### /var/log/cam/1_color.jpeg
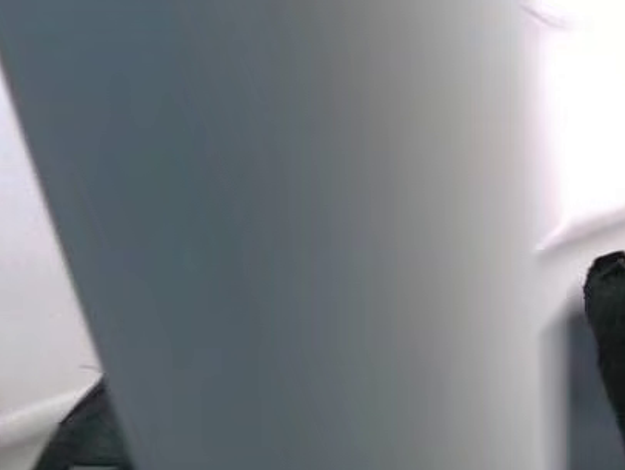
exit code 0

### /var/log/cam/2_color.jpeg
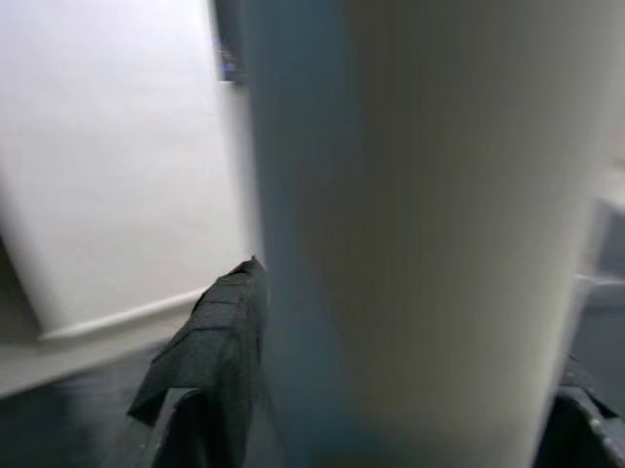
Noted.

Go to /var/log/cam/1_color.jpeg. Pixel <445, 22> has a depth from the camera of 1.9 in.
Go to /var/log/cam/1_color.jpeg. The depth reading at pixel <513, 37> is 2.0 in.
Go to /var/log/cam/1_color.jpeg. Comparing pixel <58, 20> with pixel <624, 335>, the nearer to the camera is pixel <58, 20>.
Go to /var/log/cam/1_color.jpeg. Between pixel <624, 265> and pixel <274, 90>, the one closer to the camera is pixel <274, 90>.
